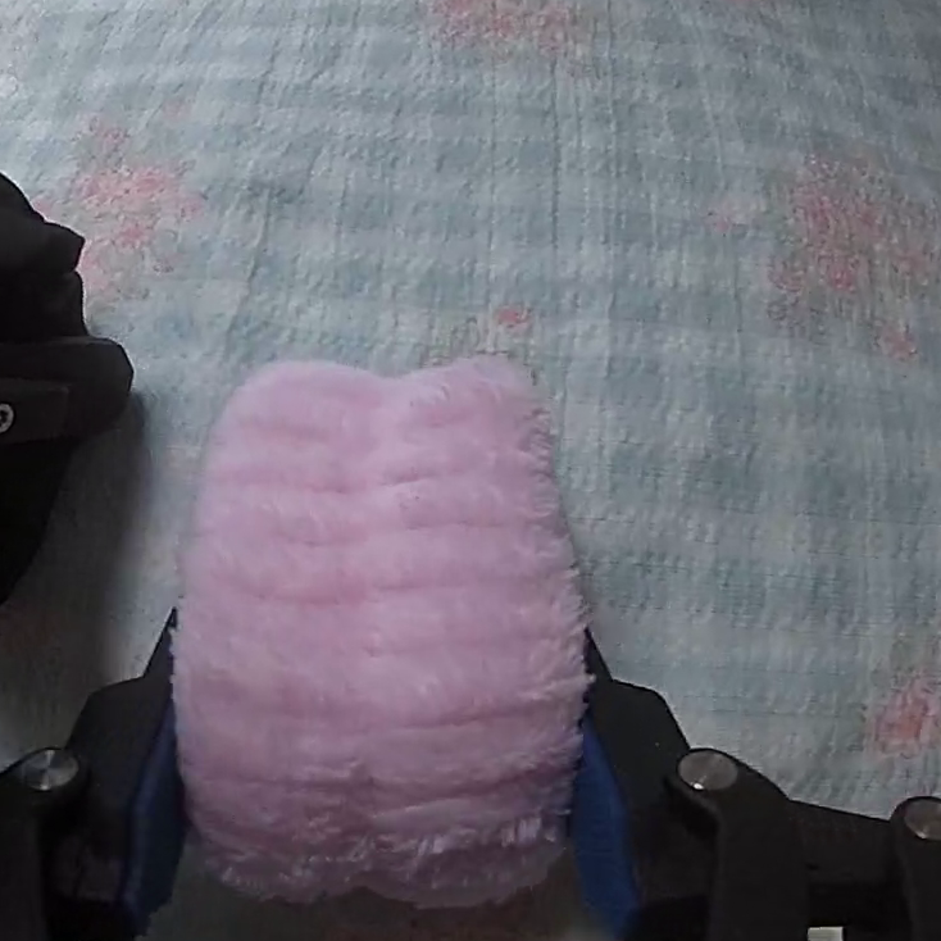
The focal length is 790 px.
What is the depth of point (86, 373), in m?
0.136
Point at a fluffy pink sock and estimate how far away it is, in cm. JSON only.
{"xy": [378, 623], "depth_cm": 9.3}
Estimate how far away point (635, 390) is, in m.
0.140
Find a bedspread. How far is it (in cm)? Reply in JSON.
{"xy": [635, 86], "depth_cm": 17.6}
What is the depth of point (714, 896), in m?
0.059
